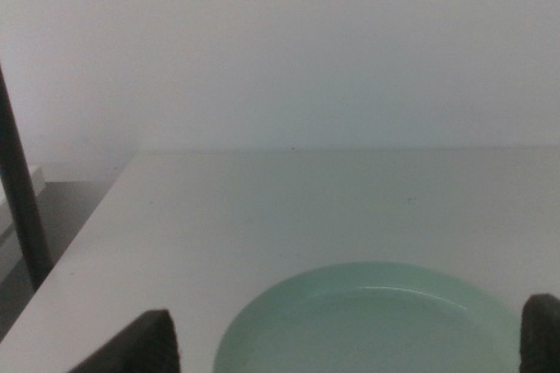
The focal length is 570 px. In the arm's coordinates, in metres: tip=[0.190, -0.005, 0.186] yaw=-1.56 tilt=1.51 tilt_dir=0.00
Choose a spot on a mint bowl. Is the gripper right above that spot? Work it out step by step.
Mint bowl: pixel (368, 347)
Spot straight below the gripper: below the image
Gap right in the image: about 0.019 m
Gap up in the image: about 0.189 m
Image right, in the arm's axes = (cos(yaw), sin(yaw)) = (cos(-1.56), sin(-1.56)) = (0.011, -1.000)
Image up, in the arm's axes = (-sin(yaw), cos(yaw)) = (1.000, 0.011)
Move = gap right * image right + gap up * image up = 0.019 * (0.011, -1.000) + 0.189 * (1.000, 0.011) = (0.189, -0.017) m
Target = tip + move = (0.190, -0.005) + (0.189, -0.017) = (0.379, -0.022) m
Length of the move = sqrt(0.189^2 + (-0.017)^2) = 0.190 m
Lined up (within 0.02 m)? 0.190 >= 0.02, so no
